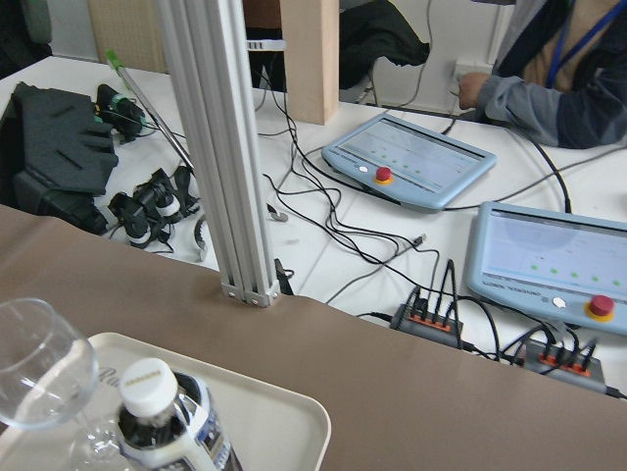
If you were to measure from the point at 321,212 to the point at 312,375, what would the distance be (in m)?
0.404

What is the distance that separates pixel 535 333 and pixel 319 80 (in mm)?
696

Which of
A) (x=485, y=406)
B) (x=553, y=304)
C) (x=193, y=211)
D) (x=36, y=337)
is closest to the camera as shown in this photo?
(x=36, y=337)

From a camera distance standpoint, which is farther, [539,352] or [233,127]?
[539,352]

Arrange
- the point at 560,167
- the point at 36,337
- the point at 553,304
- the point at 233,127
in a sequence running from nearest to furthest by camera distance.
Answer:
the point at 36,337 → the point at 233,127 → the point at 553,304 → the point at 560,167

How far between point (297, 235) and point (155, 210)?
242 mm

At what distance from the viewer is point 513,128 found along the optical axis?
3.372ft

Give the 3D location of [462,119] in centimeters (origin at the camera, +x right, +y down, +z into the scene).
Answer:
(36.9, -28.6, 112.9)

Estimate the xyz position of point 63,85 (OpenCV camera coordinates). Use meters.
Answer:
(-0.723, -0.426, 1.299)

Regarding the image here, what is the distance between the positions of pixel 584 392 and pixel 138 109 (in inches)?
38.48

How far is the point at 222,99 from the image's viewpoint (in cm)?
37.5

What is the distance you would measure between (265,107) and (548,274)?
77.8cm

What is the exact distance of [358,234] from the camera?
79.9 centimetres

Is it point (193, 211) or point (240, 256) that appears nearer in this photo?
point (240, 256)

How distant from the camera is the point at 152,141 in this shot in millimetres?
1056

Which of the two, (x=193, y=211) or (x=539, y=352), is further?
(x=193, y=211)

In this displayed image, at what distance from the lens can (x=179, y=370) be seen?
1.645ft

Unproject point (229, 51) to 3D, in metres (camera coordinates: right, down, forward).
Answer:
(-0.065, -0.140, 0.348)

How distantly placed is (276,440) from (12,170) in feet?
2.276

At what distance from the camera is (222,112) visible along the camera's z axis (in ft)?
1.257

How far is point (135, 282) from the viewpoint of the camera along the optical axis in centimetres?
60.1

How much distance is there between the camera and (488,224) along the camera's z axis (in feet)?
2.503

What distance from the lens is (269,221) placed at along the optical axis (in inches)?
32.76
